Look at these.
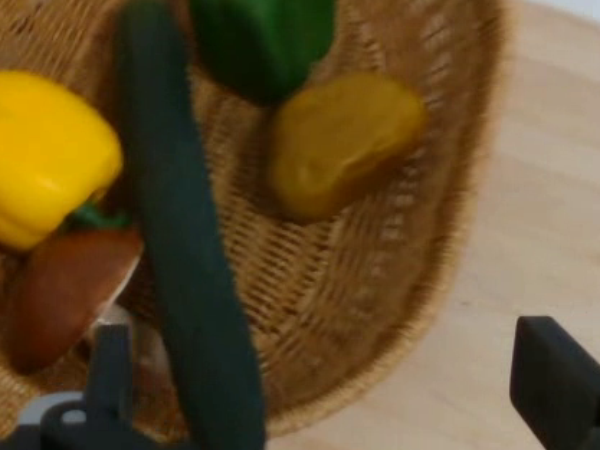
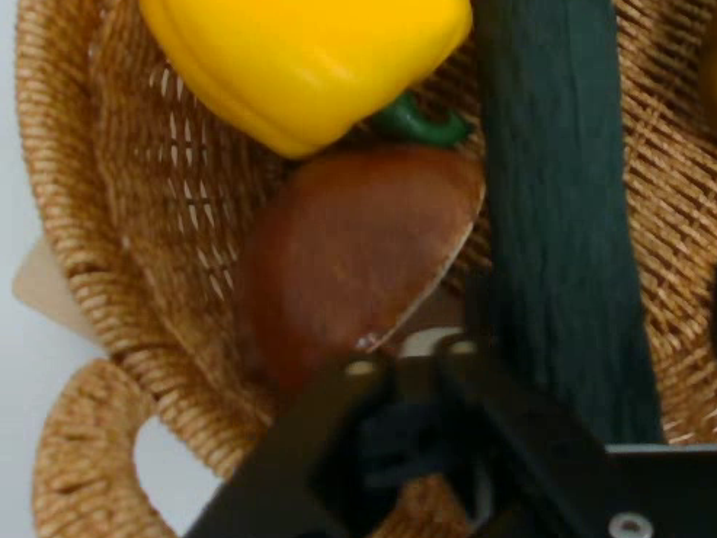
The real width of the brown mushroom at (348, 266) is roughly 70 mm.
